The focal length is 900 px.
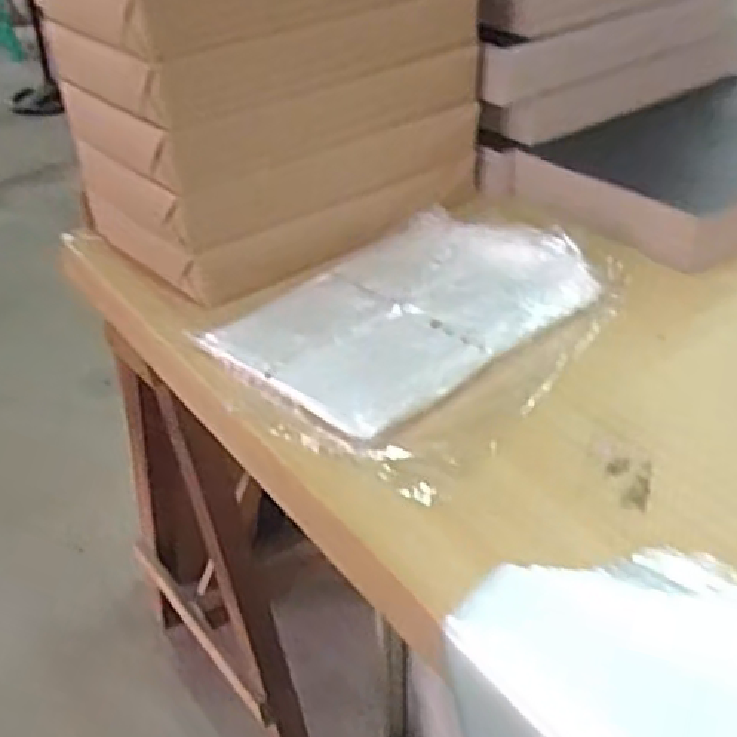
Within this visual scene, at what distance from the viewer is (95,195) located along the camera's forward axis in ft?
3.634

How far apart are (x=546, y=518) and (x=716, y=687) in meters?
0.176

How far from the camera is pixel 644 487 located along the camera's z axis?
696 mm

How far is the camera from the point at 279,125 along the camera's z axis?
0.958 meters

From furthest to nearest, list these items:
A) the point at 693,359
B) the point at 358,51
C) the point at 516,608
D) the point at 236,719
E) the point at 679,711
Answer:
the point at 236,719 → the point at 358,51 → the point at 693,359 → the point at 516,608 → the point at 679,711

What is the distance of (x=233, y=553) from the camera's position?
1.291m

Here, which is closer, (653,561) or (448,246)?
(653,561)

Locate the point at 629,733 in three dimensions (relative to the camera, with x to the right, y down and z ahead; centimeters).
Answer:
(14.5, 20.4, 50.8)

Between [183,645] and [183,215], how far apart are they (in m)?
1.003

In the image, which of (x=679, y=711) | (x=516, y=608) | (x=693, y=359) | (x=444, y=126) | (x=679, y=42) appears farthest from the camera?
(x=679, y=42)

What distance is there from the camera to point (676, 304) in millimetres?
895

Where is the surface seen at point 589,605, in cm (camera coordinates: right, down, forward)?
(14.0, 15.1, 58.0)

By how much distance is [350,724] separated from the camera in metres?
1.489

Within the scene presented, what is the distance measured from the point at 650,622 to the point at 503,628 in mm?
92

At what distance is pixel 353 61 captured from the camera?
983 millimetres

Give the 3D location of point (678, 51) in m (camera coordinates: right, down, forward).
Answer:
(0.426, -0.438, 1.291)

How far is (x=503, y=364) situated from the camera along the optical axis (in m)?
0.817

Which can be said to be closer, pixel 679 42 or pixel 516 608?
pixel 516 608

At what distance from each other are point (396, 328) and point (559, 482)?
0.774 feet

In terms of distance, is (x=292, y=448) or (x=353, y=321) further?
(x=353, y=321)

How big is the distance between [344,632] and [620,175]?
0.853m

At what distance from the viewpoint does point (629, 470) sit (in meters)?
0.709

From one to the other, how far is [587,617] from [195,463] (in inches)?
30.19
